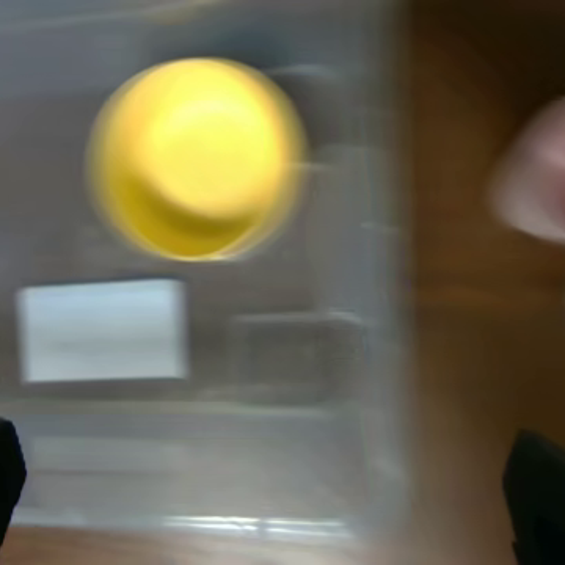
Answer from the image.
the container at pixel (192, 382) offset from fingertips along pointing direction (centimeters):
23.6
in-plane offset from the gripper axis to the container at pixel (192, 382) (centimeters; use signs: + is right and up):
-4.8, -15.1
